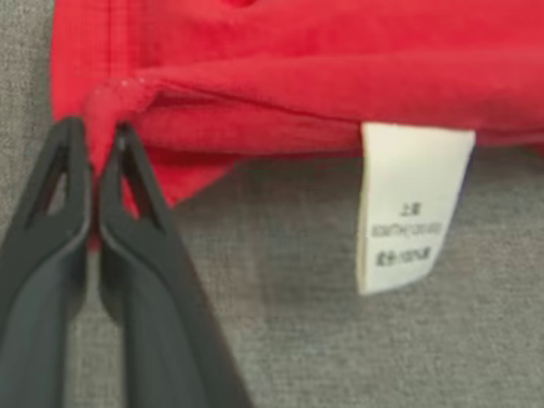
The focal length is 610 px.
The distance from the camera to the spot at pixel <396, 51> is 14.2 centimeters.
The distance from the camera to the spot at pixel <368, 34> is 14.2 centimeters.
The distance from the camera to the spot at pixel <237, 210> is 15.1 centimeters.
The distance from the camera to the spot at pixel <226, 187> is 15.1 centimeters.
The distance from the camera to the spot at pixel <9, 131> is 13.1 centimeters.
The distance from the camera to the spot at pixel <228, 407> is 6.4 centimeters.
